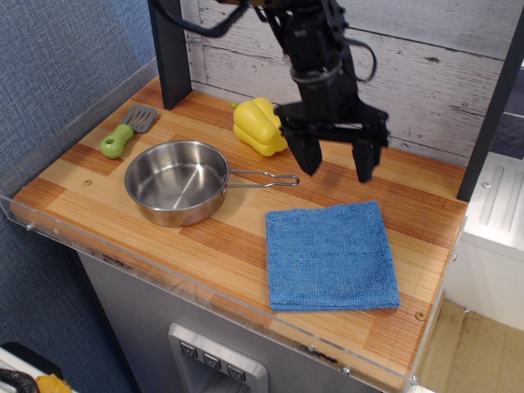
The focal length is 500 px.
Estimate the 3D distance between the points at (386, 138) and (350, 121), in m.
0.03
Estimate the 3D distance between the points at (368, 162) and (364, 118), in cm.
3.9
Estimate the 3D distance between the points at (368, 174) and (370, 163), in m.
0.01
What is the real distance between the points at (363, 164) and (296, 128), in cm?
6.6
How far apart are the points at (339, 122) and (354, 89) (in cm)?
3.9
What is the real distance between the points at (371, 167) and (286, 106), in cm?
9.1
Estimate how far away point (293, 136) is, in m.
0.43
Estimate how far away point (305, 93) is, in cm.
39.2
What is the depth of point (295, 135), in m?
0.43
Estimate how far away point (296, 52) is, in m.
0.36
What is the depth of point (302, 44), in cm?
35.9
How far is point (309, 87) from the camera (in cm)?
38.5
